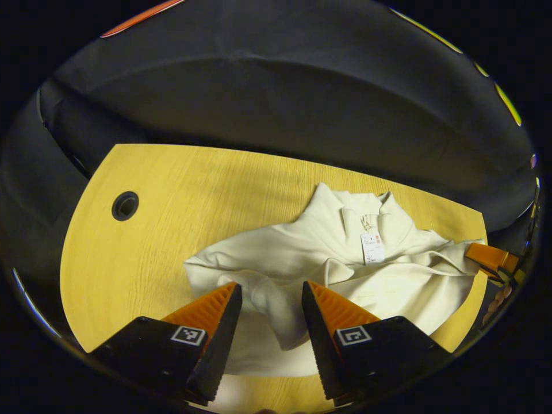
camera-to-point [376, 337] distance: 5 cm
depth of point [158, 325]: 6 cm
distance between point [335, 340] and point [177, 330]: 7 cm
